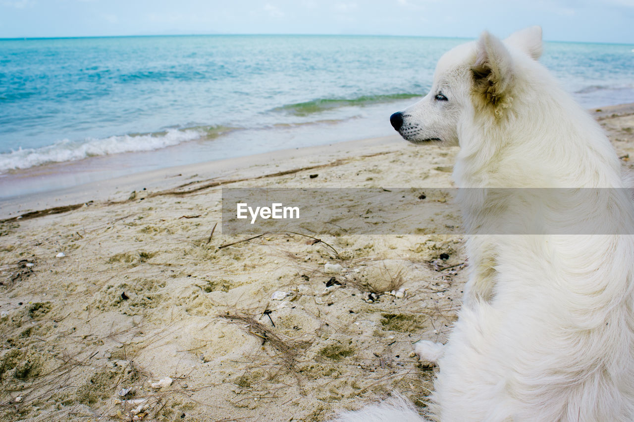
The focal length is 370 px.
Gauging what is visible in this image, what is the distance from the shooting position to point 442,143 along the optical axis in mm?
2439

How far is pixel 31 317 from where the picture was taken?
2.54 meters

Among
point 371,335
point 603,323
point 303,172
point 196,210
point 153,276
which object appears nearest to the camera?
point 603,323

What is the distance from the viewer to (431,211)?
405cm

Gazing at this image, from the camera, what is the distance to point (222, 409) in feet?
6.04

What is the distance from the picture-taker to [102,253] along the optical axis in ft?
11.1

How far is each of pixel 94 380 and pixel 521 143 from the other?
2.56 meters

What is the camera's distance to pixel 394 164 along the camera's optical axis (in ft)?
19.1

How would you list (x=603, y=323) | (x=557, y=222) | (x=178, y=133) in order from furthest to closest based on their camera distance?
(x=178, y=133) > (x=557, y=222) > (x=603, y=323)

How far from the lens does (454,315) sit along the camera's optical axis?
8.43 feet

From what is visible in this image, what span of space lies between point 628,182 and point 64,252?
426 centimetres

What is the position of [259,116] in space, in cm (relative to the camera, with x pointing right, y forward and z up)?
(-171, 1091, 280)

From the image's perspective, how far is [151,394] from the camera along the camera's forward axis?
6.36ft

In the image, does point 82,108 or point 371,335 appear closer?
point 371,335

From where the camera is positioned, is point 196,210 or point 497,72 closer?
point 497,72

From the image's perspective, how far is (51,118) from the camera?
397 inches

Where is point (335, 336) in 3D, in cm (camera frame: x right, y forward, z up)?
(11, 231, -79)

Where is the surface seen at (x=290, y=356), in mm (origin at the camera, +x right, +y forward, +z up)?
(-155, 2158, -853)

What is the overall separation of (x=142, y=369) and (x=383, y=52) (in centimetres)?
4178

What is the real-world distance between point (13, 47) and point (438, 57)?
176 feet

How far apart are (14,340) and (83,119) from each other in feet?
31.5

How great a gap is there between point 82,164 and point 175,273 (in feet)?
17.3
